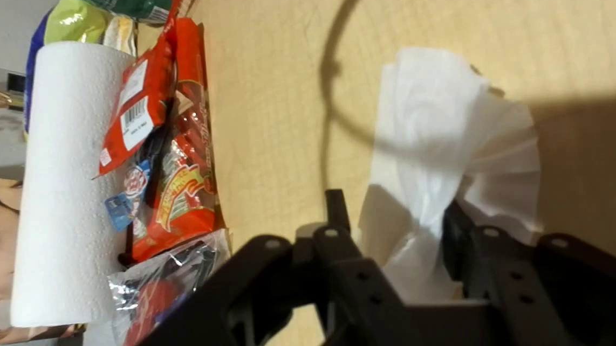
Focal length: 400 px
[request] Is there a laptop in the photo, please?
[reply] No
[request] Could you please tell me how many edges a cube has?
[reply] 12 edges
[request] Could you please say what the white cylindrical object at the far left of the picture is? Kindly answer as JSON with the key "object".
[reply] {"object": "paper towel roll"}
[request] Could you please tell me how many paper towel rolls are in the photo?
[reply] One
[request] what's the real distance the paper towel roll at pixel (67, 188) to the light wooden table at pixel (273, 118)
[reply] 23.5 cm.
